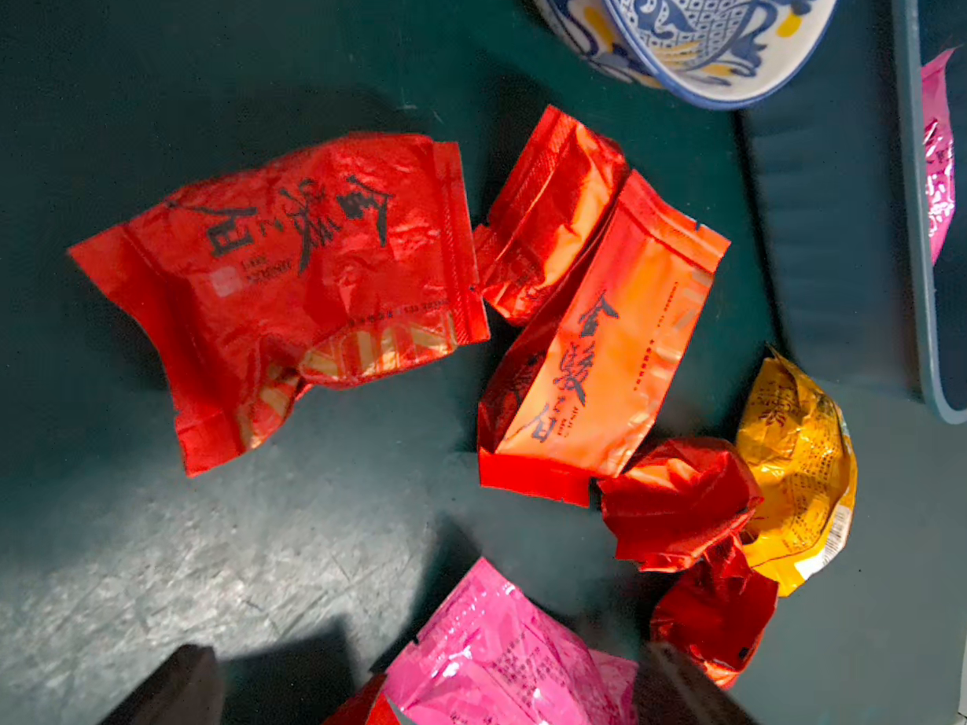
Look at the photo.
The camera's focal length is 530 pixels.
### Estimate the distance between the fingertips and the pink sachet located at x=497, y=682. Measure in centimeters. Answer in JSON.
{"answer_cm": 9.1}

### What's the distance from my viewpoint to the red tea bag located at x=298, y=275 in centimeters? Answer in JSON.
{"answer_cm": 11.7}

### Would the blue-and-yellow patterned bowl located at x=691, y=7 remain out ahead of the end effector after it moves 20 centimeters forward? Answer in JSON.
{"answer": false}

### How far is the orange sachet located at x=571, y=403 from the end effector fingertips in centimeters? Answer in JSON.
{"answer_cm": 9.3}

